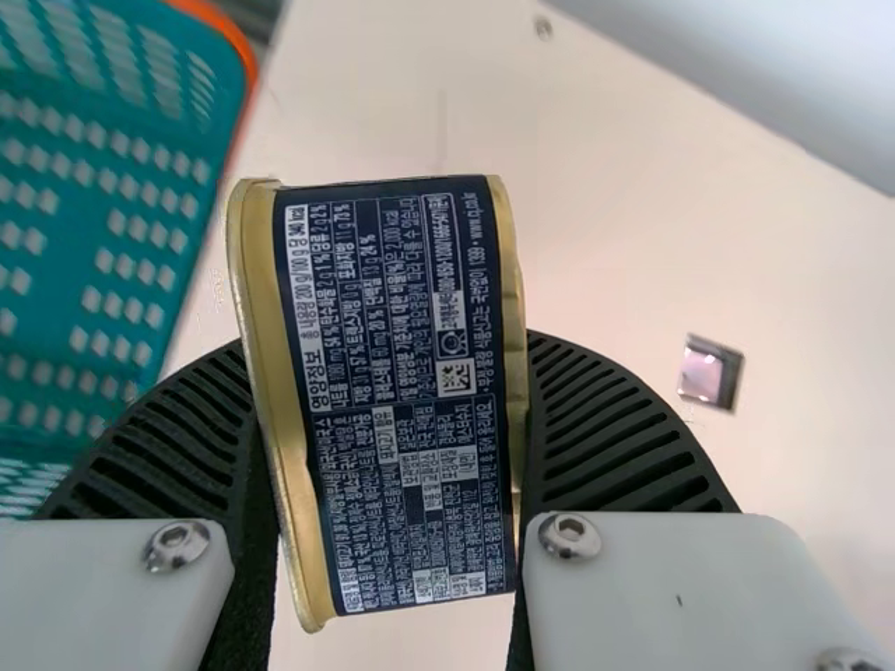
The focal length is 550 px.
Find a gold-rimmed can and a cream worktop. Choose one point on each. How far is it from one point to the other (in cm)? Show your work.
Gold-rimmed can: pixel (404, 406), depth ≈ 9.7 cm
Cream worktop: pixel (588, 222), depth ≈ 40.8 cm
Gap in the image plane ≈ 14.5 cm
Depth gap = 40.8 - 9.7 = 31.1 cm
Distance = √(gap in the image plane² + depth gap²) = √(14.5² + 31.1²) = 34.3 cm
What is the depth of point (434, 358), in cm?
9.6
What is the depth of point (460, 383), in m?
0.097
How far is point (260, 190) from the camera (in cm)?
9.2
